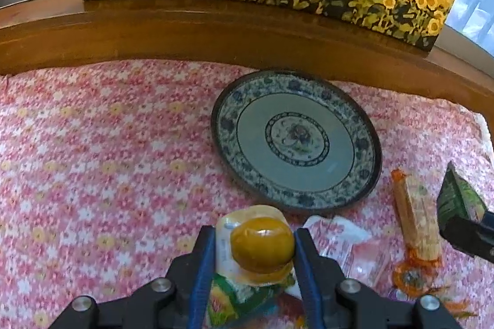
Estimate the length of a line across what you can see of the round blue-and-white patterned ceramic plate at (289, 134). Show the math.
Actual size ≈ 17.4 cm
Opposite edges: (216, 101), (376, 181)
Size in the image = √((376 − 216)² + (181 − 101)²) = 179 px
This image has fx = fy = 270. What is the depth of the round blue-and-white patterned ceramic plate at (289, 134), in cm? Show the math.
Depth = focal length × actual size ÷ size in the image = 270 × 17.4 ÷ 179 = 26.2 cm
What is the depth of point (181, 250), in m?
0.182
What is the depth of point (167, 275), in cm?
8.4
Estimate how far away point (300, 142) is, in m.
0.265
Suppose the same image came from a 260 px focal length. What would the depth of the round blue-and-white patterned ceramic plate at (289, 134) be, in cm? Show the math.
Depth = focal length × actual size ÷ size in the image = 260 × 17.4 ÷ 179 = 25.3 cm
